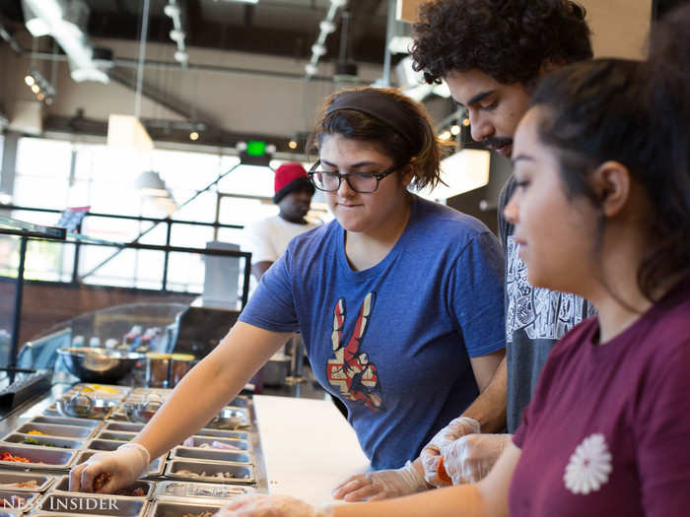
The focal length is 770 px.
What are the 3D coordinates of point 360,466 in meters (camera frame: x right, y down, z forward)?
(0.04, 0.49, 1.83)

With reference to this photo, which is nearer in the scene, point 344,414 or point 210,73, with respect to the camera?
point 344,414

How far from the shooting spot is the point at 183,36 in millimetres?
10102

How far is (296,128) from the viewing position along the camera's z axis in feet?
45.6

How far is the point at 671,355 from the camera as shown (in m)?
0.66

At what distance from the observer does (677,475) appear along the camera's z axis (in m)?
0.62

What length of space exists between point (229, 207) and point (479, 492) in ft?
43.5

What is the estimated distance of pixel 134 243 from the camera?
122 inches

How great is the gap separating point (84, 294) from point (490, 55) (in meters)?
2.61

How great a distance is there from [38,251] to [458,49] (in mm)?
2682

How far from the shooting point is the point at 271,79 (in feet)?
45.3

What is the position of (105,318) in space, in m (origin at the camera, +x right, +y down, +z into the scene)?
(-1.05, 0.26, 3.40)

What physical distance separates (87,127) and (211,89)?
2.23m

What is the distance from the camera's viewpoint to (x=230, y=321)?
3271mm

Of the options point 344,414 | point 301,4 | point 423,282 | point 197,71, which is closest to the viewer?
point 423,282

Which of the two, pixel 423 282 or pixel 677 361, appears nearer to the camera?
pixel 677 361

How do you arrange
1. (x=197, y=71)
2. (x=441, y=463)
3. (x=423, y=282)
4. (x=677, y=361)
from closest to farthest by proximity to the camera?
(x=677, y=361) < (x=441, y=463) < (x=423, y=282) < (x=197, y=71)

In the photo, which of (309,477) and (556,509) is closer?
(556,509)

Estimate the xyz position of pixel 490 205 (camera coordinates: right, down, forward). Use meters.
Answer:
(1.74, -0.64, 9.25)

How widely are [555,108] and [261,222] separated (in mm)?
3462

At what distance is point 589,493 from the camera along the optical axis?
27.3 inches

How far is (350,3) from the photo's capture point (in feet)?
34.0

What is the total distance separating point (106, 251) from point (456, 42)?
11.2 metres
